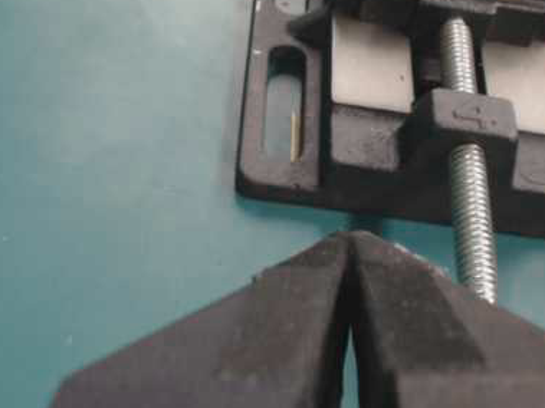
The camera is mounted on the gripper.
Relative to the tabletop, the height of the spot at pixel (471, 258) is two inches.
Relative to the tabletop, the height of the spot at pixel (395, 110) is one inch.
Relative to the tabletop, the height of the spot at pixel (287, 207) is zero inches.
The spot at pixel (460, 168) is two inches above the tabletop.
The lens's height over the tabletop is eleven inches.
